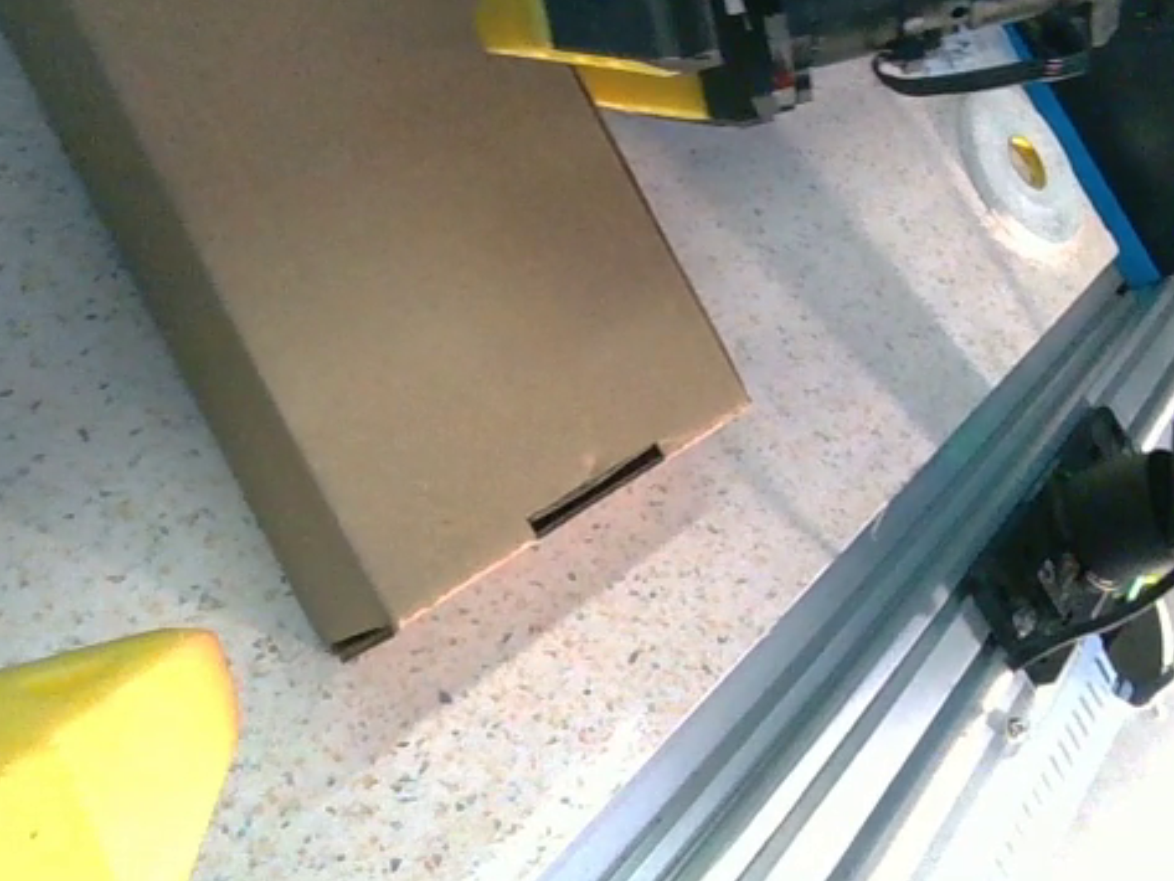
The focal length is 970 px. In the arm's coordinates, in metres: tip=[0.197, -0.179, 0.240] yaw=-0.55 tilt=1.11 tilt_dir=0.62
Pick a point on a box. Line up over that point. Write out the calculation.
Box: at (326, 162)
Going straight down, the gripper lands at: (179, 785)
Gap right in the picture ≈ -0.012 m (as if seen from straight overhead; perspective puts the point's pixel right of the landing spot)
Gap up in the picture ≈ 0.166 m
Picture right, in the arm's axes = (cos(yaw), sin(yaw)) = (cos(-0.55), sin(-0.55)) = (0.853, -0.523)
Picture up, in the arm's axes = (-sin(yaw), cos(yaw)) = (0.523, 0.853)
Move = gap right · picture right + gap up · picture up = -0.012 · (0.853, -0.523) + 0.166 · (0.523, 0.853) = (0.077, 0.148) m
Target = tip + move = (0.197, -0.179) + (0.077, 0.148) = (0.274, -0.031) m
Length of the move = √(0.077² + 0.148²) = 0.167 m
Lined up already (within 0.02 m)? 0.167 ≥ 0.02, so no
